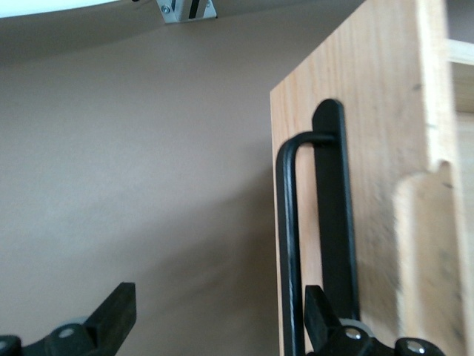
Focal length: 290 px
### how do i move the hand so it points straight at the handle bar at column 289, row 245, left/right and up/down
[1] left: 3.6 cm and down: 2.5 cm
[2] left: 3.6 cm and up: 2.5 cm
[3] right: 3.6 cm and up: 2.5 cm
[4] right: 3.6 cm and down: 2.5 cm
[3] right: 3.6 cm and up: 2.5 cm

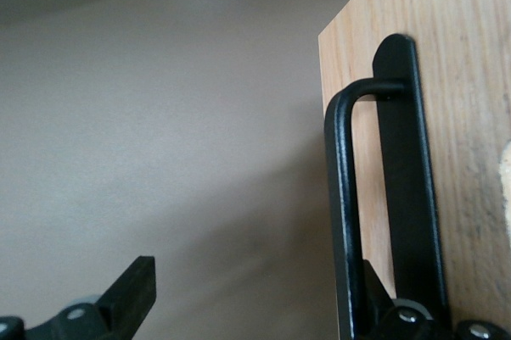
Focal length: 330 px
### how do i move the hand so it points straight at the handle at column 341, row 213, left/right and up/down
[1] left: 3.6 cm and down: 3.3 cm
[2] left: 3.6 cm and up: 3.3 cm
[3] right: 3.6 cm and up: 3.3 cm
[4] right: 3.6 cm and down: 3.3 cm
[3] right: 3.6 cm and up: 3.3 cm

